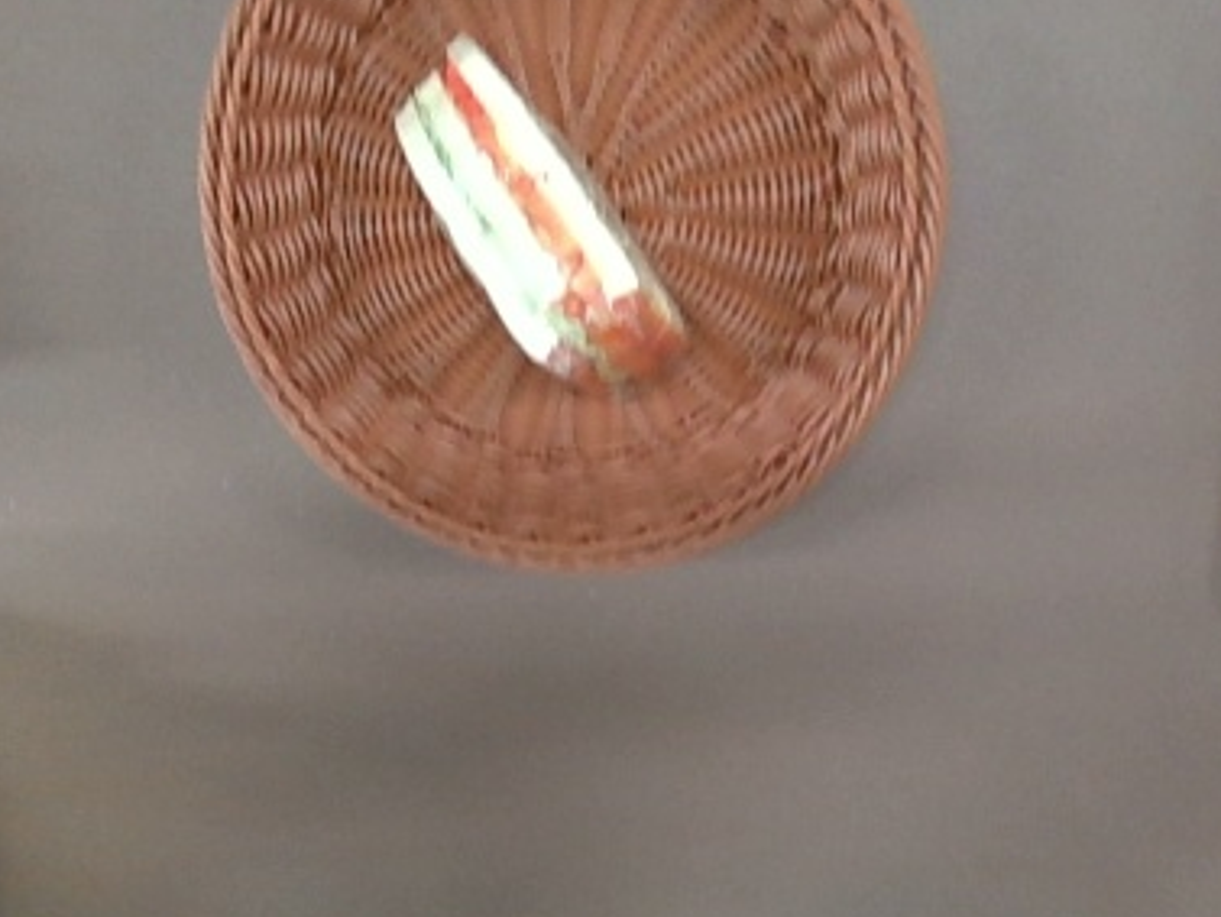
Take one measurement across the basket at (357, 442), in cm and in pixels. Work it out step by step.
Actual size ≈ 29.5 cm
Edges: (199, 196), (947, 196)
Size in the image = 947 − 199 = 748 px
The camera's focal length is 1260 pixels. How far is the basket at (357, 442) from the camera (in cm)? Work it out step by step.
Distance = focal length × actual size / size in the image = 1260 × 29.5 / 748 = 49.7 cm
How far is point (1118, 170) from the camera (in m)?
0.533
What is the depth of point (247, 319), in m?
0.512
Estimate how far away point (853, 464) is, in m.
0.577
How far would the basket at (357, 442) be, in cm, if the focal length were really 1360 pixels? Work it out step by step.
Distance = focal length × actual size / size in the image = 1360 × 29.5 / 748 = 53.6 cm
